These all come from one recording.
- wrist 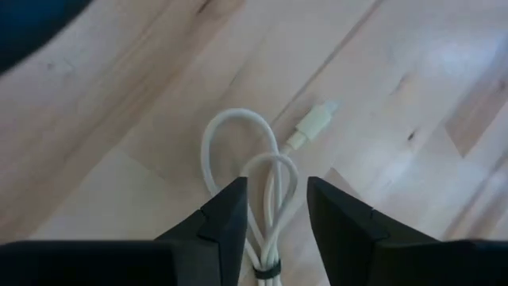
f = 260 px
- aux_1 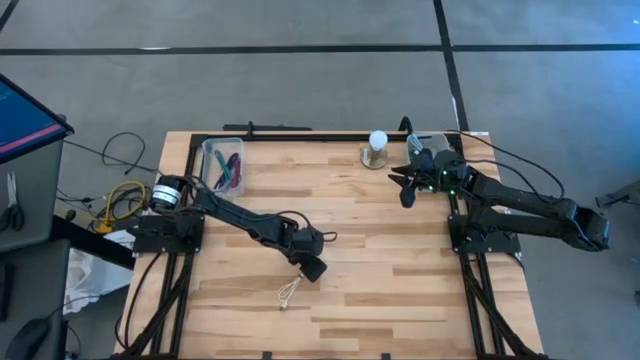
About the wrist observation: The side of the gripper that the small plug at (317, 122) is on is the right.
